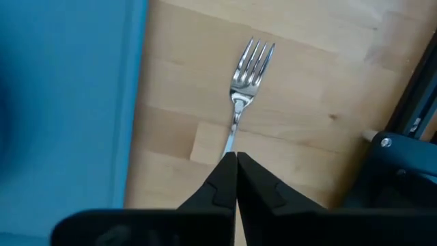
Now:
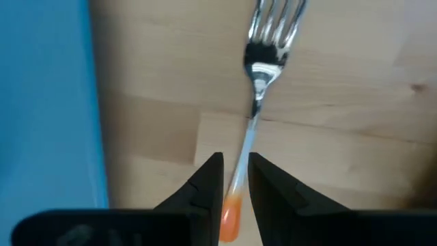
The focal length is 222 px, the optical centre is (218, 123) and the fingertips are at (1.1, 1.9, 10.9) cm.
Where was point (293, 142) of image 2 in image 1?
[259, 147]
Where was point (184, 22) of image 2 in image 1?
[193, 63]
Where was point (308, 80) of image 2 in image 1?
[269, 107]
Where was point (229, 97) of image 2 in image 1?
[218, 113]
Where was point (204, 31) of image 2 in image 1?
[205, 70]
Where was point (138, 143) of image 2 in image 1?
[151, 141]
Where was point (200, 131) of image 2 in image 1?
[197, 135]
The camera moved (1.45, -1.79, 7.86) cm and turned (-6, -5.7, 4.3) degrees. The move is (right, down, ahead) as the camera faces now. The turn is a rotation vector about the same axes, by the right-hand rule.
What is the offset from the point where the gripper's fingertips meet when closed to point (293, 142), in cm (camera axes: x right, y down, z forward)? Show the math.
Same point in image 1: (259, 147)
Lens distortion: small
With the camera's turn undone = (259, 147) rotated by (6, 5.7, -4.3) degrees = (283, 120)
Shift in y = 120 - 142 = -22 px
Pixels from centre = 120 - 123 = -3 px
Depth = (focal length * move down - pixels from centre * move ahead) / shift = (222 * (-1.79) - (-3) * 7.86) / (-22) = (-397.38 - (-23.58)) / (-22) = -373.8 / (-22) = 17.0 cm
Right of the camera = (x - centre x) * depth / focal length = (293 - 218) * 17.0 / 222 = 5.7 cm
Down from the camera = (y - centre y) * depth / focal length = (142 - 123) * 17.0 / 222 = 1.5 cm
From the fingertips = (right, down, depth) - fingertips = (5.7, 1.5, 17.0) - (1.1, 1.9, 10.9) = (4.6, -0.4, 6.1) cm
Would the fingertips close on that exact spot? no
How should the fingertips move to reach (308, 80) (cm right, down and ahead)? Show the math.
Same point in image 1: (269, 107)
Lens distortion: small
With the camera's turn undone = (269, 107) rotated by (6, 5.7, -4.3) degrees = (291, 78)
Shift in x = 291 - 308 = -17 px
Pixels from centre = 291 - 218 = 73 px
Depth = (focal length * move right - pixels from centre * move ahead) / shift = (222 * 1.45 - 73 * 7.86) / (-17) = (321.9 - 573.78) / (-17) = -251.88 / (-17) = 14.8 cm
Right of the camera = (x - centre x) * depth / focal length = (308 - 218) * 14.8 / 222 = 6.0 cm
Down from the camera = (y - centre y) * depth / focal length = (80 - 123) * 14.8 / 222 = -2.9 cm
From the fingertips = (right, down, depth) - fingertips = (6.0, -2.9, 14.8) - (1.1, 1.9, 10.9) = (4.9, -4.8, 3.9) cm
Would the fingertips close on that exact spot? no
